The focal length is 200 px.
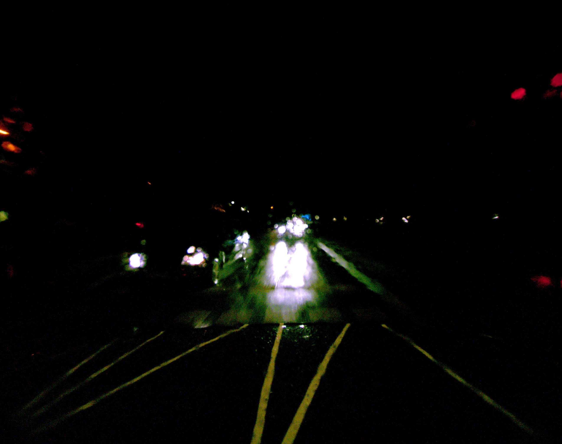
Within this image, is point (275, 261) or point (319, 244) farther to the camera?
point (319, 244)

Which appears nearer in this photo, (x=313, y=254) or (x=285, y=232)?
(x=313, y=254)

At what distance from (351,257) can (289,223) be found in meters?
10.7

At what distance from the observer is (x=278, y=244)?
13.4 m

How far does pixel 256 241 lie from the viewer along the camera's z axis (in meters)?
15.9

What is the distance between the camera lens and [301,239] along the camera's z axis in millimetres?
14225

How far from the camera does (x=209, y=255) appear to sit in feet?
14.5

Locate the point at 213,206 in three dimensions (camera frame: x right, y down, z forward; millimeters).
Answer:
(-12407, -3230, 35902)

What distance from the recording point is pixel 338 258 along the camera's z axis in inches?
288

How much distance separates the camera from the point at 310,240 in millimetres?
13922

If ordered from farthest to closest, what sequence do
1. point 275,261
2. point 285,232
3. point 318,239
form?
point 285,232 > point 318,239 > point 275,261

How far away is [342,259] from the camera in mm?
7083

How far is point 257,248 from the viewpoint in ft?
38.7

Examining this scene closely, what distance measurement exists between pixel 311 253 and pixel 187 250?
601 cm

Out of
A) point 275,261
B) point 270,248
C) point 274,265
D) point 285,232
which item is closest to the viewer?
point 274,265

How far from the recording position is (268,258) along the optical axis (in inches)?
335

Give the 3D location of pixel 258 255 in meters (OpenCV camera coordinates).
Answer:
(-1.14, 1.52, 9.60)

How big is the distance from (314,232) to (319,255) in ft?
34.1

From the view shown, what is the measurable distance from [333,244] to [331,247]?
42.2 inches

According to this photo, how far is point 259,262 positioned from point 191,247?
398cm

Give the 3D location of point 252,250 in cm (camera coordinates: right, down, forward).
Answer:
(-165, 148, 1093)

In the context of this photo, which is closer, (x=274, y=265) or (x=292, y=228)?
(x=274, y=265)

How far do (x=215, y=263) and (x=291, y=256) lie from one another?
4.15m
